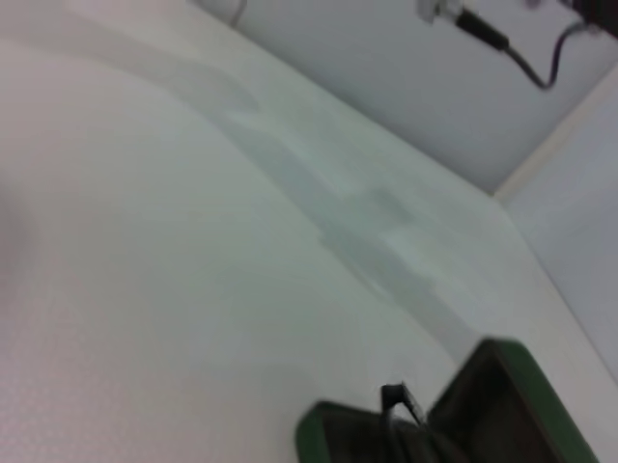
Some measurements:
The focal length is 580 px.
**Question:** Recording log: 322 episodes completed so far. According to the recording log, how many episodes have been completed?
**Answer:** 322 episodes

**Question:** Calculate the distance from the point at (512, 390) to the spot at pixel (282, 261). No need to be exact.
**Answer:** Approximately 0.15 meters.

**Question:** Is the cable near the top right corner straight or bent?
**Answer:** The cable is bent into a curve.

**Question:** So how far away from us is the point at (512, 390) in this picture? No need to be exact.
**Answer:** Approximately 0.23 meters.

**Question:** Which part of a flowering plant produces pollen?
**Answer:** The anther, part of the stamen

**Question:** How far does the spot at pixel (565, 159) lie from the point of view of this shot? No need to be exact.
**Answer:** Approximately 0.64 meters.

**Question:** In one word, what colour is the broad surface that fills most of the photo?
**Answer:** White

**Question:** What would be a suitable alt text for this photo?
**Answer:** A blurry, tilted view of a pale surface with a dark green, box-like object at the bottom and a black cable at the top right.

